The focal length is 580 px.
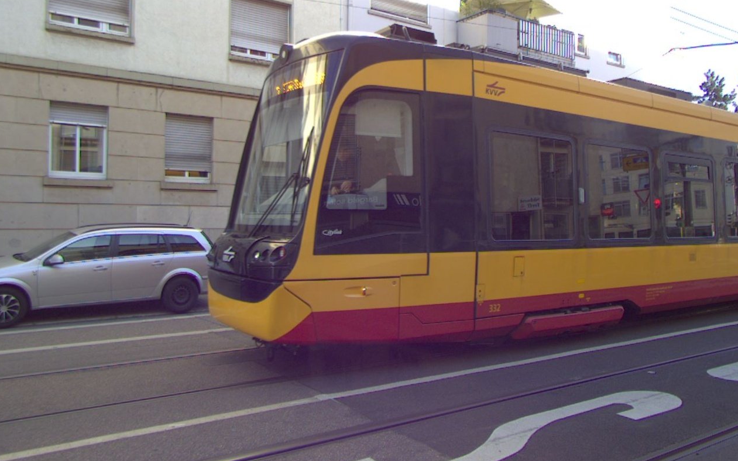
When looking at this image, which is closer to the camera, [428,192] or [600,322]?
[428,192]

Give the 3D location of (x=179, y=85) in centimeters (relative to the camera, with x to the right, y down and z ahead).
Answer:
(-463, -343, 1398)

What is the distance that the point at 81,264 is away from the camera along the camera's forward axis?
938 cm

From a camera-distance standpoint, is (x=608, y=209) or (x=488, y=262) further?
(x=608, y=209)

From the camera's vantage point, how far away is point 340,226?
5.56m

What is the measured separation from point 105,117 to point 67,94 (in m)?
0.89

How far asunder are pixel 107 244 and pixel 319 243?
574 cm

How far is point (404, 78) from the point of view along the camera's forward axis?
229 inches

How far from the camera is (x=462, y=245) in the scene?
19.9 feet

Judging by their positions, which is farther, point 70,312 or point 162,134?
point 162,134

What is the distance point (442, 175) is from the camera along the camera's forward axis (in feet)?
19.7

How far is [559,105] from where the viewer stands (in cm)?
698

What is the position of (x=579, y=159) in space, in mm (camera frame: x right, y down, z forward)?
(2697, -877, 7370)

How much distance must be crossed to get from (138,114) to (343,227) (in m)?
9.78

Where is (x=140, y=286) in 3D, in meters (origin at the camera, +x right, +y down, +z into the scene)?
(-3.94, 0.92, 9.94)

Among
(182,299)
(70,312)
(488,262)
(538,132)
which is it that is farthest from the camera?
(182,299)

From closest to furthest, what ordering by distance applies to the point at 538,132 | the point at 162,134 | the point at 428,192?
the point at 428,192 < the point at 538,132 < the point at 162,134

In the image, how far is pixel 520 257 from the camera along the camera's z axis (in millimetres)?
6531

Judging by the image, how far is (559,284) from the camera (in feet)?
23.0

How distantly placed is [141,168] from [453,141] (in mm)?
9789

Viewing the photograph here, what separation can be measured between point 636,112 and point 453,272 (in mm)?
3933

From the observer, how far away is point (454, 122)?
5.97 m

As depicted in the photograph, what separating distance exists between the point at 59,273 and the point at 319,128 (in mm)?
5417
